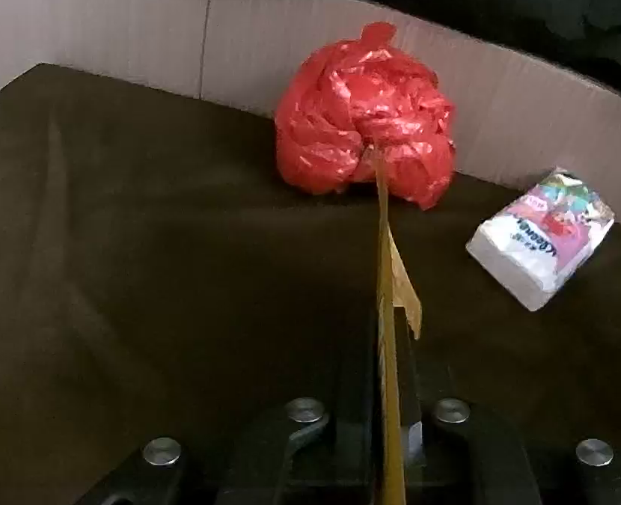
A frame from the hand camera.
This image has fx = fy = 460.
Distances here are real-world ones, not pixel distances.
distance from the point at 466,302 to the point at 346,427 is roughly 156 mm
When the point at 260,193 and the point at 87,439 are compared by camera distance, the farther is the point at 260,193.
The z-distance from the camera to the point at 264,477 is 67 mm.
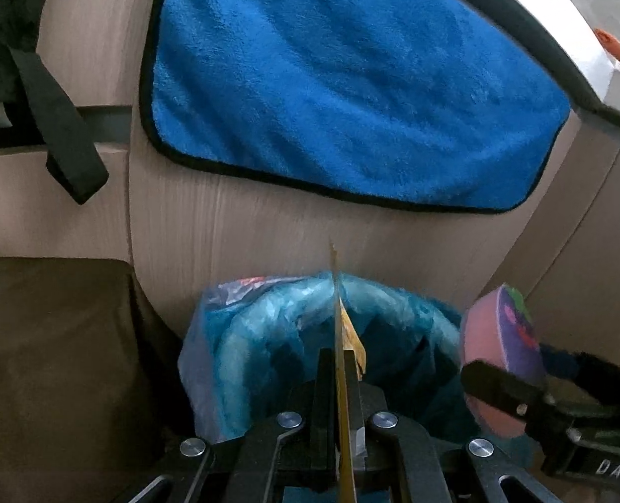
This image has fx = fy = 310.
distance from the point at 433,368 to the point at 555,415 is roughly 176 mm
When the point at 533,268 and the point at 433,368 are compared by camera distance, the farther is the point at 533,268.
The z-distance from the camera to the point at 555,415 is 79 mm.
